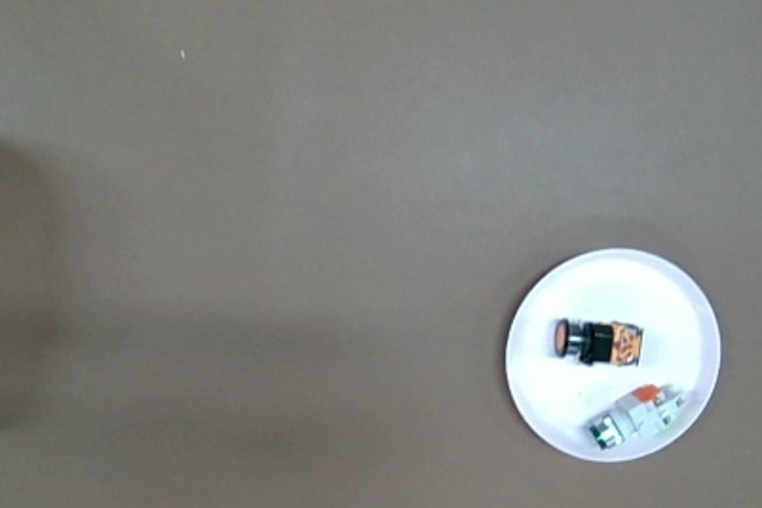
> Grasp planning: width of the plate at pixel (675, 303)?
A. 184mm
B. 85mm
A
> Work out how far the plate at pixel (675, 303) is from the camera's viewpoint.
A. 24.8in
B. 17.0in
A
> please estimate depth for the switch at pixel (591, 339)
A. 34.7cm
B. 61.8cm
B
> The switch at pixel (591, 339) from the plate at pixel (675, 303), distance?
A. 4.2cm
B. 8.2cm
B
